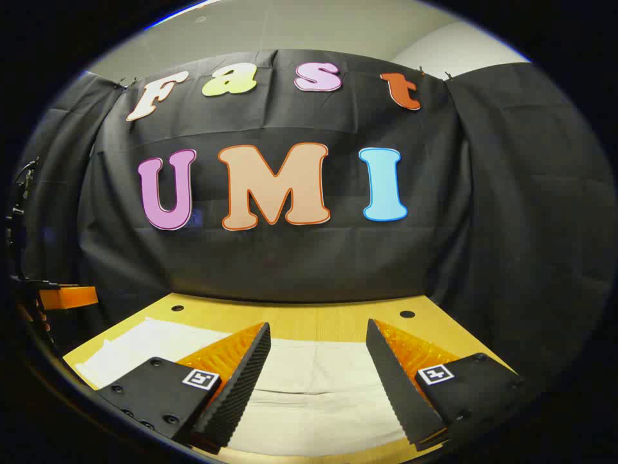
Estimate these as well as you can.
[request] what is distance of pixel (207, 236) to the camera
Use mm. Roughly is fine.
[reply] 615
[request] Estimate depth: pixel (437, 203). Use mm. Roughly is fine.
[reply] 643
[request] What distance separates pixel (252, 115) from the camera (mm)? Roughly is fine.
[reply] 585
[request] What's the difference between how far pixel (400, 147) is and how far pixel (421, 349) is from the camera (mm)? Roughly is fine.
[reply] 553
